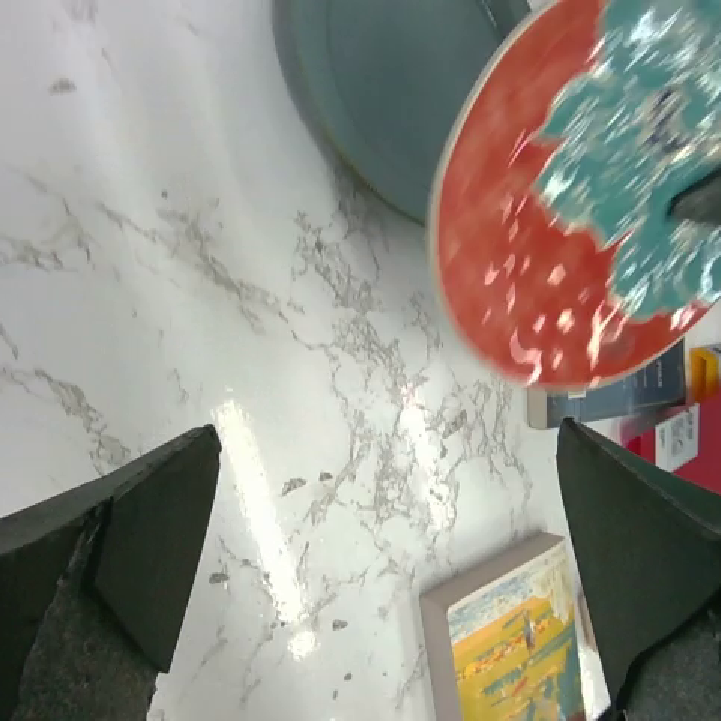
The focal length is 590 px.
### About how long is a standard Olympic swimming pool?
An Olympic swimming pool is 50 metres long.

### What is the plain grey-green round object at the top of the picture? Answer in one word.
Plate

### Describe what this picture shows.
Dark gripper fingers reach in over a white marbled surface, with a shiny red and teal round object at the upper right, a grey-green round dish behind it, and some boxes and a colourful picture on the right.

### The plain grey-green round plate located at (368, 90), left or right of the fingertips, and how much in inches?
Looks like 0.5 inches to the left.

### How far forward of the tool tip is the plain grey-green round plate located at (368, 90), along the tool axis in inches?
11.3 inches forward.

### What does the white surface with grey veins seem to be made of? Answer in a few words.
Marble or a marble-look material

